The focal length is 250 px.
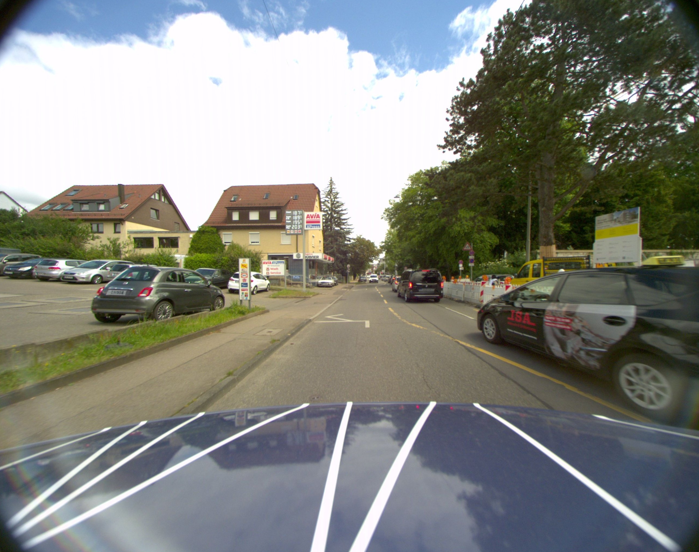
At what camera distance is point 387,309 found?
1168 centimetres

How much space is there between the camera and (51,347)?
14.7 ft

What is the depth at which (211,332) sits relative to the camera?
6398 millimetres

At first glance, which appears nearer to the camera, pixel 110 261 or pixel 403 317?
pixel 403 317

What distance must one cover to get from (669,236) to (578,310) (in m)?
41.2

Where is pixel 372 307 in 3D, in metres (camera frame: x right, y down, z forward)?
(1.16, 1.62, 12.49)

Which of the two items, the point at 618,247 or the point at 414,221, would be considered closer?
the point at 618,247

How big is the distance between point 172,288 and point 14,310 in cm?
644

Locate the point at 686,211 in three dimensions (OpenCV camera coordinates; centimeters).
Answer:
(3761, -722, 2748)

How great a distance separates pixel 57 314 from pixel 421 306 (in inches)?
541

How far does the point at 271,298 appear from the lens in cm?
1558

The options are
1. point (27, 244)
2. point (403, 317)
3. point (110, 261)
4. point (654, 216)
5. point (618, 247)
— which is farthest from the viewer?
point (654, 216)

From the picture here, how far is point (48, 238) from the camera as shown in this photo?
2251cm

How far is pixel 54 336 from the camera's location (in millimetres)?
5334

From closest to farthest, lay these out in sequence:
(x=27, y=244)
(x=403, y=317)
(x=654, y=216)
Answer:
(x=403, y=317)
(x=27, y=244)
(x=654, y=216)

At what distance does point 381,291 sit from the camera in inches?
951

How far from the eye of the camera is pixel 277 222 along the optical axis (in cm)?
2901

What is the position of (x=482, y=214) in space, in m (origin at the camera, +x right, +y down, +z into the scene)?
(10.97, -5.01, 20.30)

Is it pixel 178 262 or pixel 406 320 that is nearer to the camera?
pixel 406 320

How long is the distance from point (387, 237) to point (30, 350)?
68.3 m

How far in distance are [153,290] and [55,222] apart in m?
28.2

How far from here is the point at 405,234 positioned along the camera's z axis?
108ft

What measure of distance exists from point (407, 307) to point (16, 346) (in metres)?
11.9
